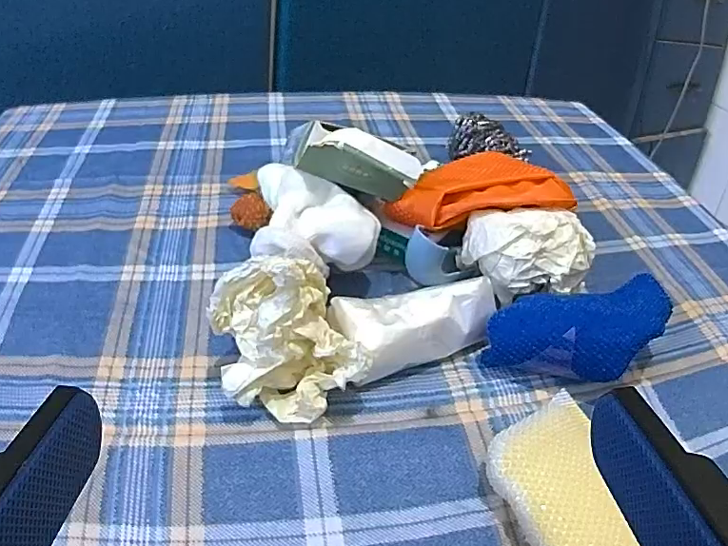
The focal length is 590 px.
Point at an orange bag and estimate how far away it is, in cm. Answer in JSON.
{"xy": [478, 183], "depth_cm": 29.1}
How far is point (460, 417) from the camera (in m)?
0.230
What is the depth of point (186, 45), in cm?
66.2
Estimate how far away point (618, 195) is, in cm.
40.3
